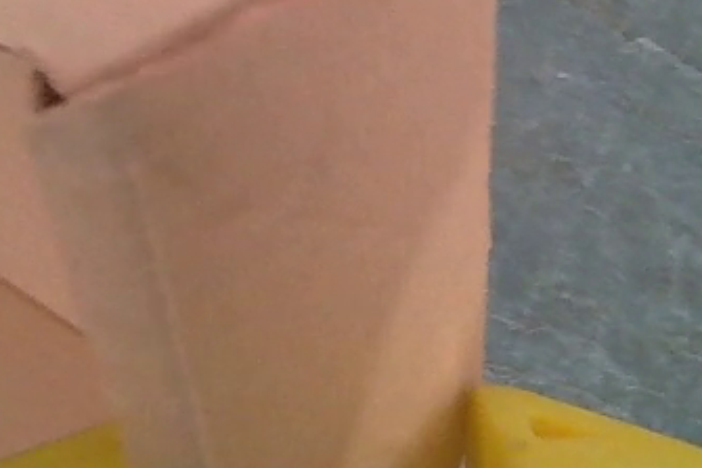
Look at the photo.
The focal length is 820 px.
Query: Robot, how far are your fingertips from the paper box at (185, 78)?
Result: That's about 59 mm.
